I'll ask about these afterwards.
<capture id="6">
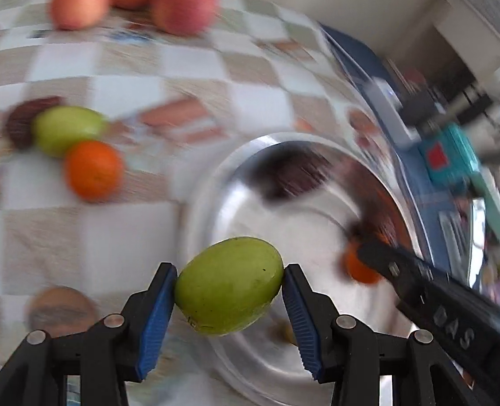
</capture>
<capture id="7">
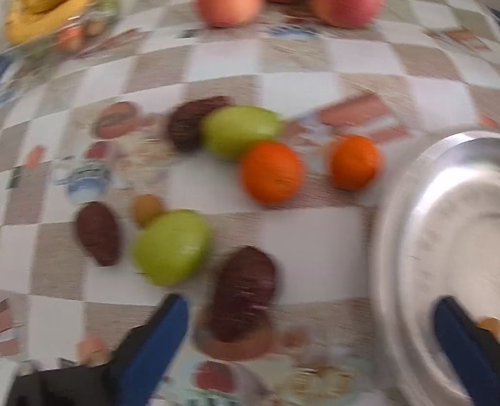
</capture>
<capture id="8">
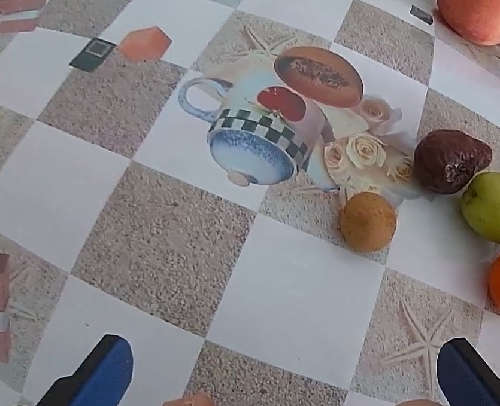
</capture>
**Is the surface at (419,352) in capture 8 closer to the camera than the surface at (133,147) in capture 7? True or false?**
true

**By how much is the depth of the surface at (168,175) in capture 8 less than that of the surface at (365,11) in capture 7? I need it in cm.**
7.0 centimeters

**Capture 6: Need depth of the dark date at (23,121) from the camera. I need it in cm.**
about 13.8 centimeters

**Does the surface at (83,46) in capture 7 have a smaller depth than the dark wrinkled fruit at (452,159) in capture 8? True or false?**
false

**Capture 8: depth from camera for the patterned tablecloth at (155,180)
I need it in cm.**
about 17.1 centimeters

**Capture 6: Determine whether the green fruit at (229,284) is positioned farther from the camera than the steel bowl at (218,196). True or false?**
false

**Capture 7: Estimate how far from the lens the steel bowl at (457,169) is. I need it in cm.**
about 18.3 centimeters

